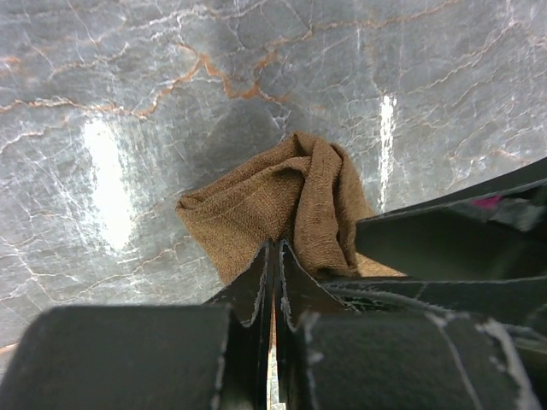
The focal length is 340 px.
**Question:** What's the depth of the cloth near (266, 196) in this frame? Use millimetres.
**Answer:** ~139 millimeters

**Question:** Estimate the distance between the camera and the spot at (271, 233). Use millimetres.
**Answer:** ~140 millimeters

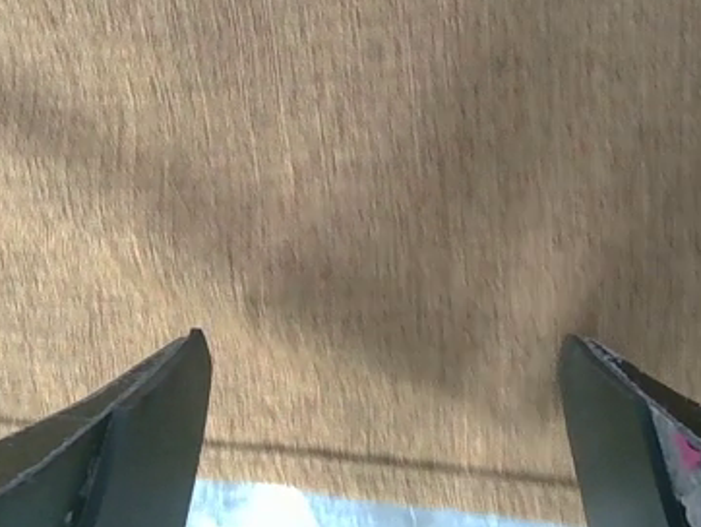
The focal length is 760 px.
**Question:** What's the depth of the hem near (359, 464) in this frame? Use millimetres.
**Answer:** ~178 millimeters

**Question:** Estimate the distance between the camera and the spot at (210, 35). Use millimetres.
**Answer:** ~157 millimeters

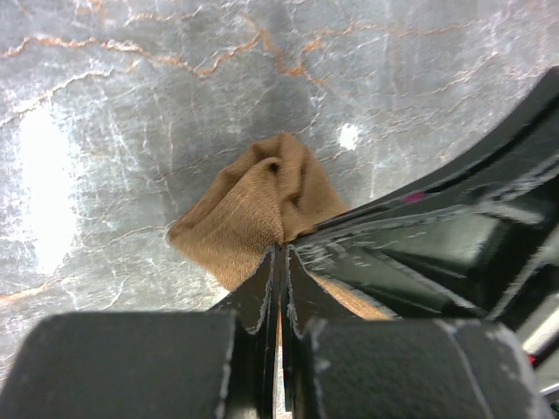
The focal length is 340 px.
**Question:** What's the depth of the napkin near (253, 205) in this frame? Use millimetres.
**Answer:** ~139 millimeters

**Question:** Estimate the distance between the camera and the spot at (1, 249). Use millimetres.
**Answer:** ~153 millimeters

